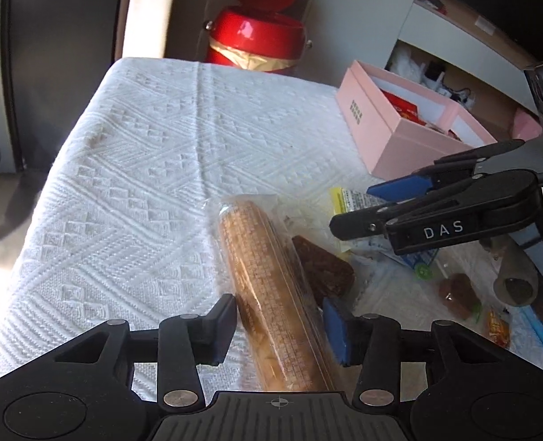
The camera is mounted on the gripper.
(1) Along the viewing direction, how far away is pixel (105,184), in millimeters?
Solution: 212 millimeters
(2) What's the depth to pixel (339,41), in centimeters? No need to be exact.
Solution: 122 centimeters
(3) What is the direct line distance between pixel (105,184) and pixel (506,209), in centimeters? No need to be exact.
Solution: 24 centimeters
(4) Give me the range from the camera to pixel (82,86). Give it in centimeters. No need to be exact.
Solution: 72 centimeters
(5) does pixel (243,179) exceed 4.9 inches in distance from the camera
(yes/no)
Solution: yes
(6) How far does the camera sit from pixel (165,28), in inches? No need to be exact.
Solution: 23 inches
